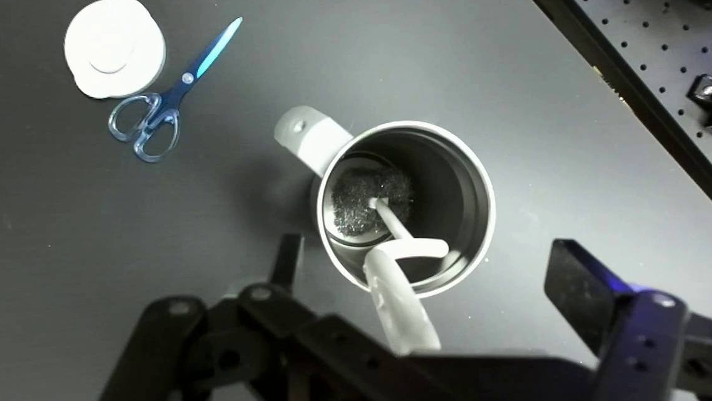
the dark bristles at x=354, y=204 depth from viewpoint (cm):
39
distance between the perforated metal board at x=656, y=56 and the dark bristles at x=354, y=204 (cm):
34
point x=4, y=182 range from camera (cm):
42
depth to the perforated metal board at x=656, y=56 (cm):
47
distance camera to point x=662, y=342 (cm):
9
